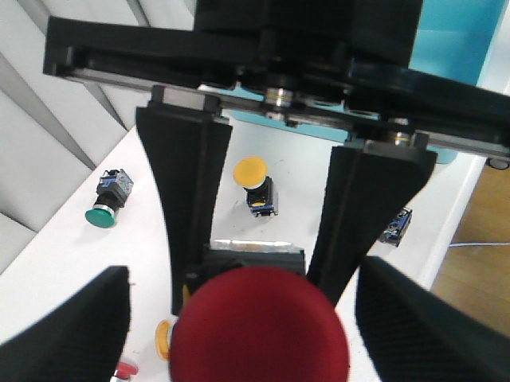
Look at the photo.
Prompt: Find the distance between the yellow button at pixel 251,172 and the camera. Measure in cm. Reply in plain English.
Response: That's 41.1 cm.

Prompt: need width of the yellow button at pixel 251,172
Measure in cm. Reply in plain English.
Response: 3.6 cm wide.

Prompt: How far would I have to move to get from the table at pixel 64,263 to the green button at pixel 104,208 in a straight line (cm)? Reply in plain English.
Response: About 9.0 cm.

